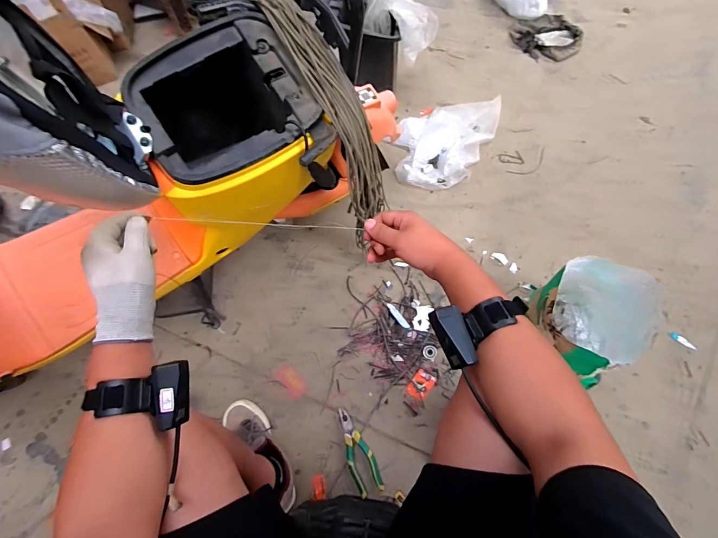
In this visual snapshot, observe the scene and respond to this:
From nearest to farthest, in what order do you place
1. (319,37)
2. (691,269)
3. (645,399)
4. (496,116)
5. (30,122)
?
(30,122) < (319,37) < (645,399) < (691,269) < (496,116)

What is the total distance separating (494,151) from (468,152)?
0.359ft

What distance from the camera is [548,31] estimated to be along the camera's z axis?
1.543m

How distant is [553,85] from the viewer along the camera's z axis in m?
1.407

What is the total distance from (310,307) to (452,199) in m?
0.594

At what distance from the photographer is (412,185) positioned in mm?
1221

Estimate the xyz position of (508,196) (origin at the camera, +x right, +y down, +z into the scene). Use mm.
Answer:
(481, -232, 1141)

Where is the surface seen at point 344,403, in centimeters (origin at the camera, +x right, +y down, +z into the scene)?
(-3.8, 33.8, 89.7)

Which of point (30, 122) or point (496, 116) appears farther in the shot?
point (496, 116)

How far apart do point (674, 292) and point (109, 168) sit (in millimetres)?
1311

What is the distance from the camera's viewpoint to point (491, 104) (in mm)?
1380

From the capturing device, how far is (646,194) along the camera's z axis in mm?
1152

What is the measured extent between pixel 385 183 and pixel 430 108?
16.31 inches

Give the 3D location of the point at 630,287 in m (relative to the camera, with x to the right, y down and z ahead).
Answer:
(0.586, 0.040, 0.768)

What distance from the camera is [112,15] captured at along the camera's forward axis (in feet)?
4.755

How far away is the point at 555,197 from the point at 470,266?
94.0 cm

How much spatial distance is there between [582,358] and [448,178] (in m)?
0.708

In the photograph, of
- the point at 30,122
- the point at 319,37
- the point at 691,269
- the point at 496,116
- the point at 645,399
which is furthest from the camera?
the point at 496,116

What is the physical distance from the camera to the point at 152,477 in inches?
14.70

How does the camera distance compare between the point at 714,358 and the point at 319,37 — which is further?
the point at 714,358

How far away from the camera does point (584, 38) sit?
1.534m

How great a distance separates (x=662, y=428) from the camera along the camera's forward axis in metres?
0.832

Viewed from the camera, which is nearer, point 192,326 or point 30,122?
point 30,122
